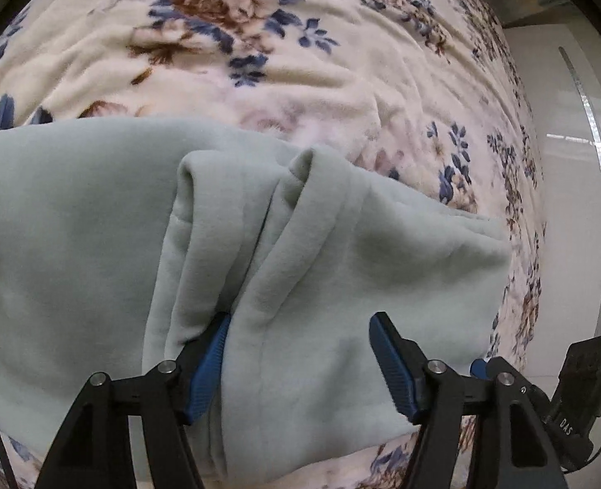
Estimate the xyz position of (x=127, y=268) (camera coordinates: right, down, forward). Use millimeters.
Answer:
(-73, 10, 88)

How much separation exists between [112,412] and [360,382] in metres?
0.130

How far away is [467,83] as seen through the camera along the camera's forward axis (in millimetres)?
303

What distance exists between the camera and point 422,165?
233mm

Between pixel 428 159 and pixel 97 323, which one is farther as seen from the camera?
pixel 428 159

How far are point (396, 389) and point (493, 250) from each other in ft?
0.606

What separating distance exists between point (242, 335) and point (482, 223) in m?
0.228

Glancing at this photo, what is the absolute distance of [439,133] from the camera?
252mm

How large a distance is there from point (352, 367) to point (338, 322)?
3.1cm

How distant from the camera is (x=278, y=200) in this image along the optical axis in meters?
0.101

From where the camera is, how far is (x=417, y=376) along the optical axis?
6.9 cm

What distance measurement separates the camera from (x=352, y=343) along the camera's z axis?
0.132 meters

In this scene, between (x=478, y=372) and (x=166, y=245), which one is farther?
(x=478, y=372)

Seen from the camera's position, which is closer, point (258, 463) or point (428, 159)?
point (258, 463)

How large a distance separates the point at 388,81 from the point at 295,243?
22.7 cm

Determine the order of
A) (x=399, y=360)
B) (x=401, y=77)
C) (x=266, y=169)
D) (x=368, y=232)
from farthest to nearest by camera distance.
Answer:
(x=401, y=77) > (x=368, y=232) > (x=266, y=169) > (x=399, y=360)

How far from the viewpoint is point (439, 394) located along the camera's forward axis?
0.058 meters

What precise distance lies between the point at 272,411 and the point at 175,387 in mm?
60

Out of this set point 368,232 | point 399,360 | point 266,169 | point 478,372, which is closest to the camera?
point 399,360

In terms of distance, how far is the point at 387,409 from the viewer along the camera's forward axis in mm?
139

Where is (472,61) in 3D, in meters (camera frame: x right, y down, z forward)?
(0.341, -0.366, 0.316)

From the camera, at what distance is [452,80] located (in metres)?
0.280

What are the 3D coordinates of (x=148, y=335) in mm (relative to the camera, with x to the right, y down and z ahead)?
(-67, 40, 91)
